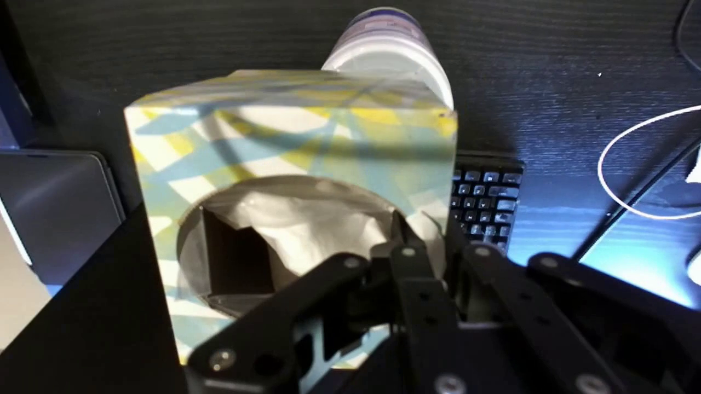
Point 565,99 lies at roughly 477 millimetres from the camera.
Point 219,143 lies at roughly 140 millimetres from the camera.
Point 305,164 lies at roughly 141 millimetres from the camera.
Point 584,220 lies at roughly 560 millimetres from the camera.
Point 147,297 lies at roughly 375 millimetres from the camera.
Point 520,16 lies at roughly 435 millimetres from the camera.
